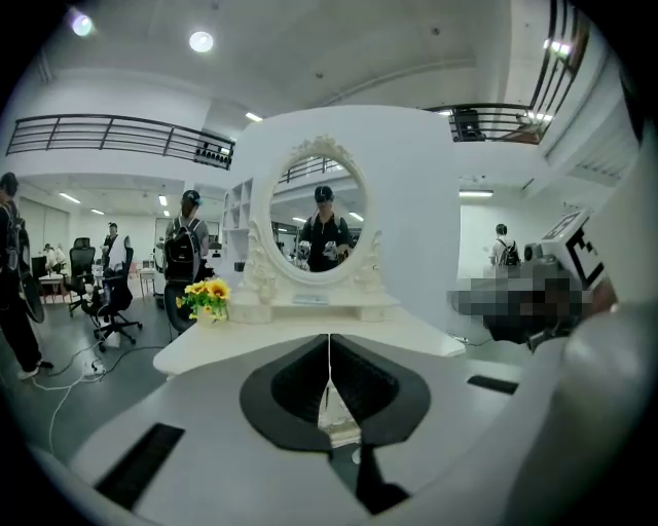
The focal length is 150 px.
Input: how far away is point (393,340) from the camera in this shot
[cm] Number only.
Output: 48.6
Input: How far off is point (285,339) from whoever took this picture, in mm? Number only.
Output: 470
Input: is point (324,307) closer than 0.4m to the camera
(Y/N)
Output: N
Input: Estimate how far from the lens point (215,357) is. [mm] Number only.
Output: 332
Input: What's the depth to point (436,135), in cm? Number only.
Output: 72.6
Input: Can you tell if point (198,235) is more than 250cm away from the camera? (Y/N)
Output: N
